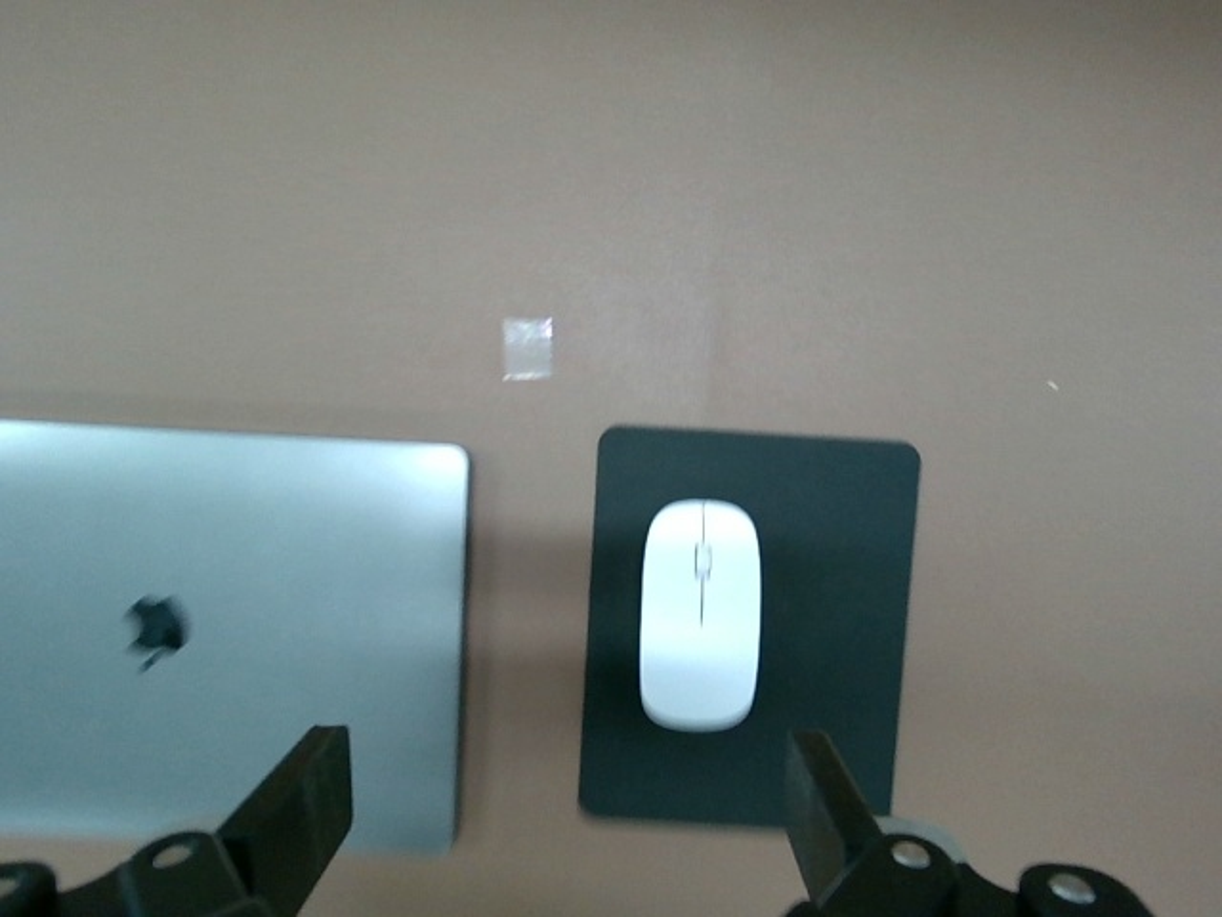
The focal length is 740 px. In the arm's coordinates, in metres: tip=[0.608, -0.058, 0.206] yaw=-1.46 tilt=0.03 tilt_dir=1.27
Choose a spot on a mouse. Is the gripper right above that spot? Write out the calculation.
Mouse: at (701, 543)
Going straight down, the gripper lands at: (608, 556)
Gap right in the image ≈ 0.046 m
Gap up in the image ≈ 0.007 m
Image right, in the arm's axes = (cos(yaw), sin(yaw)) = (cos(-1.46), sin(-1.46)) = (0.111, -0.994)
Image up, in the arm's axes = (-sin(yaw), cos(yaw)) = (0.994, 0.111)
Move = gap right × image right + gap up × image up = 0.046 × (0.111, -0.994) + 0.007 × (0.994, 0.111) = (0.012, -0.045) m
Goal = tip + move = (0.608, -0.058) + (0.012, -0.045) = (0.620, -0.103) m
Length of the move = √(0.012² + (-0.045)²) = 0.047 m
Lined up (within 0.02 m)? 0.047 ≥ 0.02, so no
